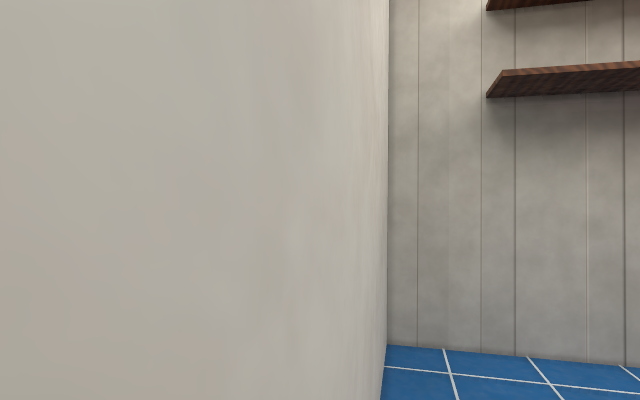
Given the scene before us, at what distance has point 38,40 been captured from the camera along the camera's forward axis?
8.4 centimetres

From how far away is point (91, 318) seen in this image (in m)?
0.099

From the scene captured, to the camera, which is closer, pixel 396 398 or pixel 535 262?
pixel 396 398

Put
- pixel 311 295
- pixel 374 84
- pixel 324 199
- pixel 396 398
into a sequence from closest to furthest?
pixel 311 295
pixel 324 199
pixel 374 84
pixel 396 398

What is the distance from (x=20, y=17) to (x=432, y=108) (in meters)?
2.034

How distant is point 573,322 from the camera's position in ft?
5.823

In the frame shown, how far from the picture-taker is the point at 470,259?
74.29 inches

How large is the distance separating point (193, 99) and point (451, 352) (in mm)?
2046

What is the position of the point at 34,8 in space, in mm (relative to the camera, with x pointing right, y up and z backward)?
(-66, 44, -83)

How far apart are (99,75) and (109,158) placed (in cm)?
2.3

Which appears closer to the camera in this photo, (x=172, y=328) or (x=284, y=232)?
(x=172, y=328)

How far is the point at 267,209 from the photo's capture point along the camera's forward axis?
22.7cm

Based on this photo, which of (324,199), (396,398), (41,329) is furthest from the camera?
(396,398)

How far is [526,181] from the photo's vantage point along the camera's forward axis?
1.836 meters

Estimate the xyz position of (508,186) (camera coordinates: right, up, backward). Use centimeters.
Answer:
(96.7, 6.9, -185.4)

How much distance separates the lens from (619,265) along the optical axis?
1737mm

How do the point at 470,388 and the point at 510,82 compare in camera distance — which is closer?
the point at 470,388

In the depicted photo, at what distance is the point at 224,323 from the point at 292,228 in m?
0.115

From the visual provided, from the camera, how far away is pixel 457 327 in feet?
6.213

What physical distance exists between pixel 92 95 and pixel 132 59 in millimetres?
21

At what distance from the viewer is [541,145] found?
1824mm

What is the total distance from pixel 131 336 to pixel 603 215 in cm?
218.2

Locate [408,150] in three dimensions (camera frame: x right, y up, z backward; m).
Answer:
(0.482, 0.270, -1.970)
